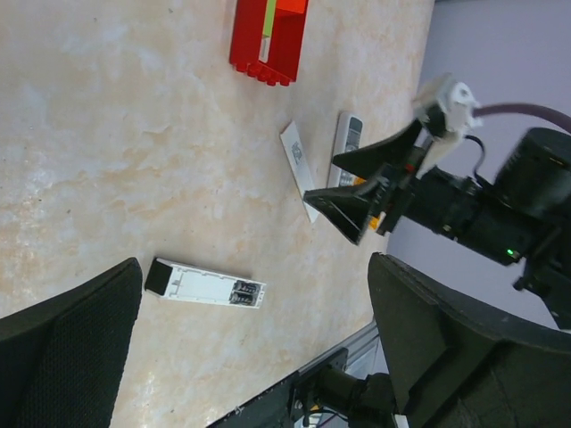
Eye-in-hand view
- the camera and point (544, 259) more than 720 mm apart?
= No.
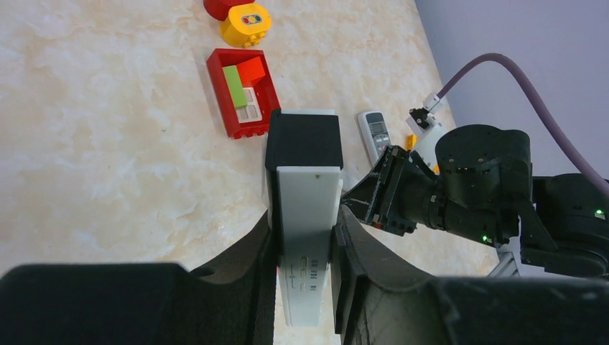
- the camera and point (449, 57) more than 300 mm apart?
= Yes.
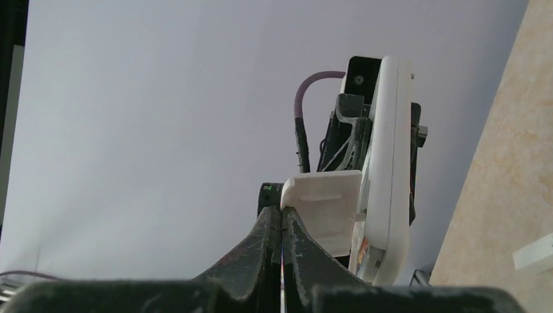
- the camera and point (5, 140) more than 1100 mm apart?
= Yes.
